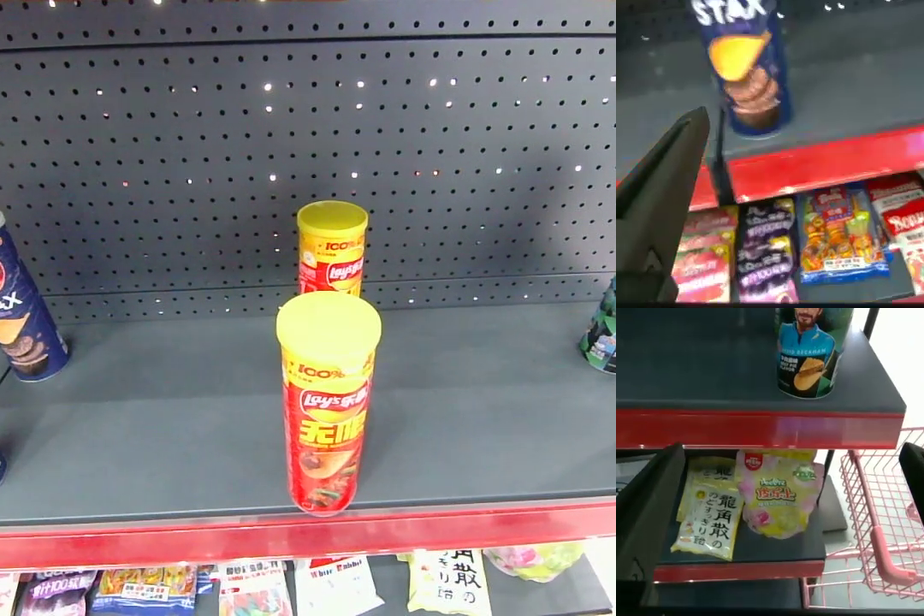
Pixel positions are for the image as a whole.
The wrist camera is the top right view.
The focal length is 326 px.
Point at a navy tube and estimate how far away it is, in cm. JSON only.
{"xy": [738, 45], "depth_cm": 25.3}
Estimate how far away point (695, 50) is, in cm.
48.7
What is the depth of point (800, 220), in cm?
68.4
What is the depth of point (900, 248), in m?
0.632
